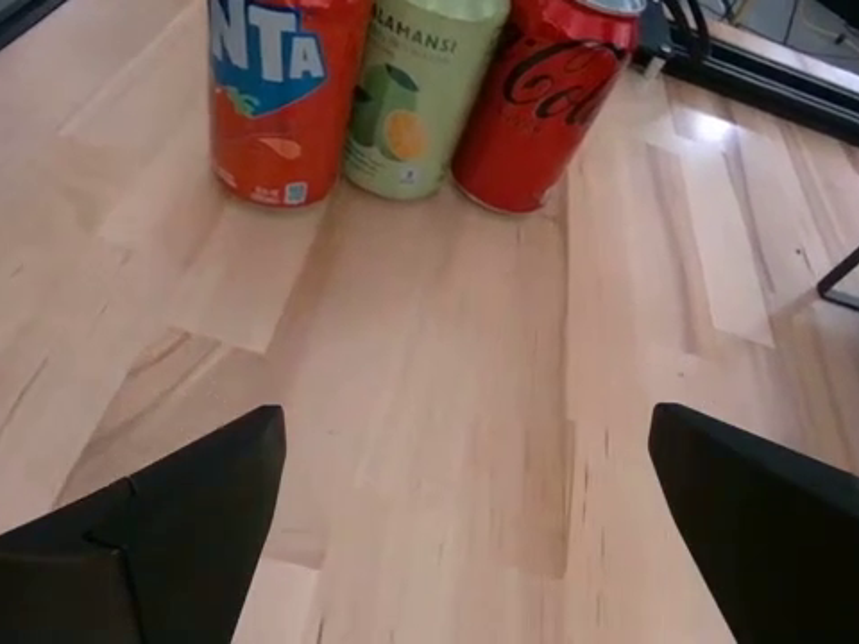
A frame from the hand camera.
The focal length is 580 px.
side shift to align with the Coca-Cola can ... 2 inches to the right
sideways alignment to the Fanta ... 3 inches to the left
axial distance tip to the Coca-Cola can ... 8 inches
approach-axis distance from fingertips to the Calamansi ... 8 inches
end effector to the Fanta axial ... 6 inches
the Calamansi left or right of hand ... left
